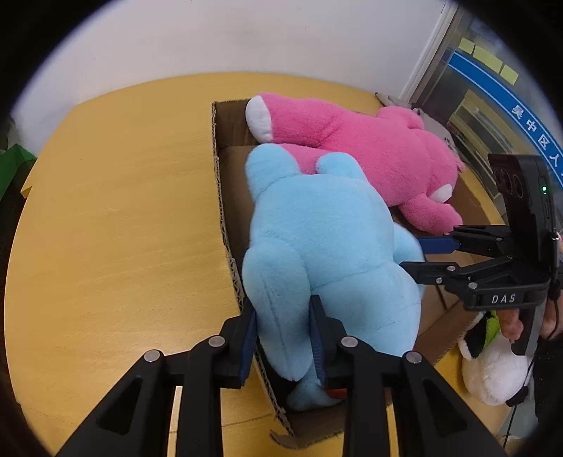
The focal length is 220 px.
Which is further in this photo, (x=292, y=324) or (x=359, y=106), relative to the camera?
(x=359, y=106)

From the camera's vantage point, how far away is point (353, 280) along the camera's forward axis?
0.11 m

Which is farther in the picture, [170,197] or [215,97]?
[215,97]

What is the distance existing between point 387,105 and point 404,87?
31.2 cm

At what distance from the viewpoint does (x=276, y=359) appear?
0.10m

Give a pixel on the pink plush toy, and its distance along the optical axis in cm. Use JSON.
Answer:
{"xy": [369, 151], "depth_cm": 21.4}

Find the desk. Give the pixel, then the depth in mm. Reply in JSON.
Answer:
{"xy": [123, 218], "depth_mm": 222}

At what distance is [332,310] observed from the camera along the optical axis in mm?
108

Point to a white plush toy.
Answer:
(493, 369)

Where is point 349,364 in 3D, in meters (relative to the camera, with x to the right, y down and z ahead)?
(0.023, 0.042, 0.063)

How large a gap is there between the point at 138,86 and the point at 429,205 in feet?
2.62

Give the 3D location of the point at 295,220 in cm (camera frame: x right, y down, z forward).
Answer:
(0.8, -1.3, 12.6)

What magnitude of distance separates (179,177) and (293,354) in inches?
10.63

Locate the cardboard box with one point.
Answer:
[225, 197]

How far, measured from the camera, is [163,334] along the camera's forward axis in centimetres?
17.3

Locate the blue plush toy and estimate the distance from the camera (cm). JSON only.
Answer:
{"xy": [327, 246], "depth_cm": 12.2}

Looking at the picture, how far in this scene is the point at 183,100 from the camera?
390 mm

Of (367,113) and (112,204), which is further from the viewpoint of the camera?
(367,113)

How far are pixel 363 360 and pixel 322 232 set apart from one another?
0.08m

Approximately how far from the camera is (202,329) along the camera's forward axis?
186mm

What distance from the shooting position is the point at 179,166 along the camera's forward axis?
0.28 m

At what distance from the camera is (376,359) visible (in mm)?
60
